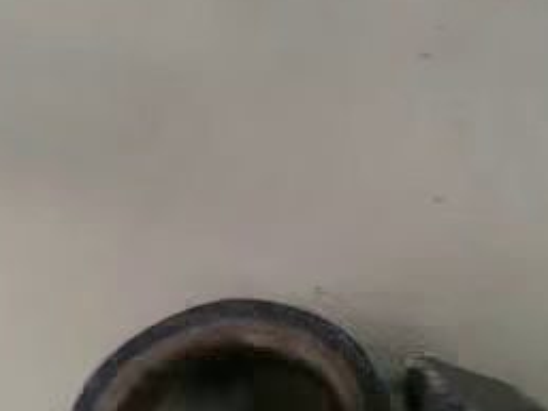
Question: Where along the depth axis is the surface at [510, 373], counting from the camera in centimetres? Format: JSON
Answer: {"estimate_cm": 9.8}

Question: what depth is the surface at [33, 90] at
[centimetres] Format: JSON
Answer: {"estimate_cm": 11.6}

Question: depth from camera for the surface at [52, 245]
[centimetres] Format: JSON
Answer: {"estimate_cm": 10.7}

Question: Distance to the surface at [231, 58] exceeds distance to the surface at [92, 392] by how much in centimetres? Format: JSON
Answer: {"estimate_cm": 2.0}

